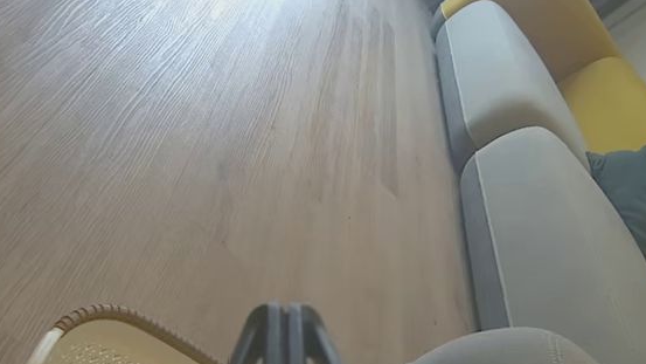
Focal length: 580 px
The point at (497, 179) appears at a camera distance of 164.3 centimeters.
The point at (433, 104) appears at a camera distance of 217.3 centimeters.
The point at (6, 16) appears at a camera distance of 75.1 centimeters.
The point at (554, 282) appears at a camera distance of 124.8 centimeters.
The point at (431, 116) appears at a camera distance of 205.6 centimeters.
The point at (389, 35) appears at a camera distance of 223.2 centimeters.
